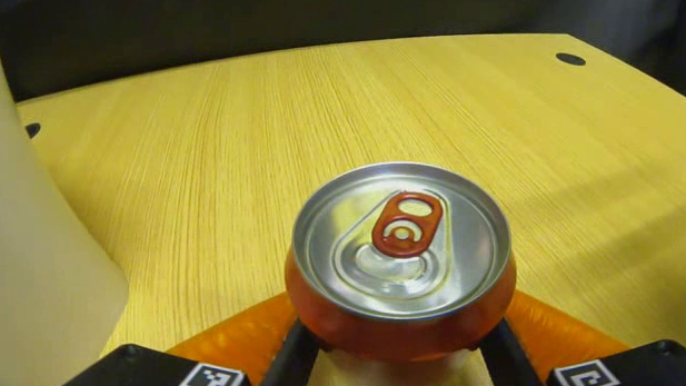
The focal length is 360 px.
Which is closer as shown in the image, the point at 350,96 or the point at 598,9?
the point at 350,96

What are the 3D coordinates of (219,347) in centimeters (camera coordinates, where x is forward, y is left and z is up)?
(10.0, 4.1, -5.7)

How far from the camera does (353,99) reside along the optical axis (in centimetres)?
34.7

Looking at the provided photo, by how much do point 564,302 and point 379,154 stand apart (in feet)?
0.604

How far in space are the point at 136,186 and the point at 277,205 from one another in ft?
0.443

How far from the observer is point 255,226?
0.766 feet

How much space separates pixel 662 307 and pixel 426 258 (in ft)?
0.611

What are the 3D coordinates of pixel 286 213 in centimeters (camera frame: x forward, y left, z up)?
(24.1, 3.9, -1.6)

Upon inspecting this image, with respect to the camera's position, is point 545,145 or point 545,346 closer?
point 545,346

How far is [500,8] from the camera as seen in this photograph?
0.460 metres

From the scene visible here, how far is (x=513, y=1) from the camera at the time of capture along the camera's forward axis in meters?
0.450

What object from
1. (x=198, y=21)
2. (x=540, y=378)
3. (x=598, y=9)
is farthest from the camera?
(x=598, y=9)

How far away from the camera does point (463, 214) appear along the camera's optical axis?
9.8 centimetres

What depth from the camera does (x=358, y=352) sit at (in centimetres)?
9.3

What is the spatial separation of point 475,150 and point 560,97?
0.165 meters

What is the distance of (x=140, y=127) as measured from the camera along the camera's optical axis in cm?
33.7

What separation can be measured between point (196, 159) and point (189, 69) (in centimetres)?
22.3

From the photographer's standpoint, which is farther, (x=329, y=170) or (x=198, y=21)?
(x=198, y=21)

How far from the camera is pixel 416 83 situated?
14.33 inches

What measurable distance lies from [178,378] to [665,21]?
0.978 metres

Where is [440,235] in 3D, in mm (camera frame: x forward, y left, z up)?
(96, -27, -14)

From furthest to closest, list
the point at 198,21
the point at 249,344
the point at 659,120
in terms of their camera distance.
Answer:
the point at 198,21 > the point at 659,120 > the point at 249,344

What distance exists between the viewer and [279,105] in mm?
349
